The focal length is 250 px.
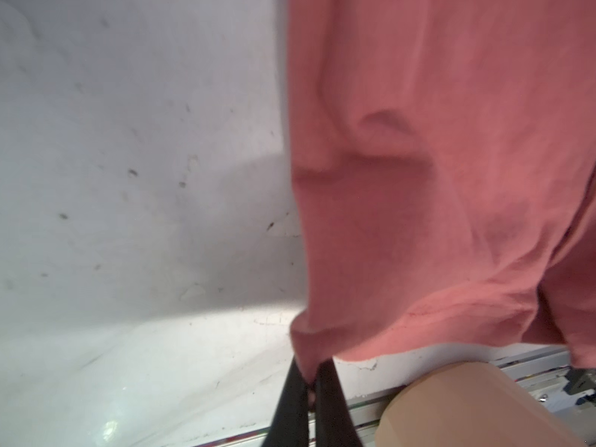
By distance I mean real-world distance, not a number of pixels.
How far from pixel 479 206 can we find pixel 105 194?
0.426ft

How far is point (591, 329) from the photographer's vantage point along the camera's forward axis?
12.5 cm

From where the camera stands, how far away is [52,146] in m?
0.07

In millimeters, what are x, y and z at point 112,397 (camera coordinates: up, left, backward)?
(-74, 83, -121)

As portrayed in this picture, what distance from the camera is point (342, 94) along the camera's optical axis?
0.07 metres

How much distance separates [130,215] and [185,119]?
35 mm

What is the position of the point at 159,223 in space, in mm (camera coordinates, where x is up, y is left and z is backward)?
(0, 46, -88)

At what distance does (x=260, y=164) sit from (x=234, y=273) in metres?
0.04

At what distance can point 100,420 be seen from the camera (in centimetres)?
12.7

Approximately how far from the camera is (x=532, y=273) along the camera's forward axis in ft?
0.39

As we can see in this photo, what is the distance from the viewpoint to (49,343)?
101 mm

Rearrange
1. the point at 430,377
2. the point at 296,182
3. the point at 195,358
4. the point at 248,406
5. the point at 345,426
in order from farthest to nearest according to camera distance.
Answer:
the point at 430,377
the point at 248,406
the point at 195,358
the point at 296,182
the point at 345,426

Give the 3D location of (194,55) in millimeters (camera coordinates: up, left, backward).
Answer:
(42, 27, -68)

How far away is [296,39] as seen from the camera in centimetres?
6.7

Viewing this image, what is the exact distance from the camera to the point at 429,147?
0.263 feet

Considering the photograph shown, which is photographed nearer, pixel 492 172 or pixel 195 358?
pixel 492 172

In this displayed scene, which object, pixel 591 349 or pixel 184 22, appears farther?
pixel 591 349

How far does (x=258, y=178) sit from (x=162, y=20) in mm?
44

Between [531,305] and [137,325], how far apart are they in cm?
19.3

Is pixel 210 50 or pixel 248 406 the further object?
pixel 248 406

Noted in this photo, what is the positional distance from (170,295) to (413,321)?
113 millimetres

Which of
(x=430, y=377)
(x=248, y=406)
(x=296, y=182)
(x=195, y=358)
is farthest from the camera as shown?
(x=430, y=377)

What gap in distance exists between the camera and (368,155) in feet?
0.26
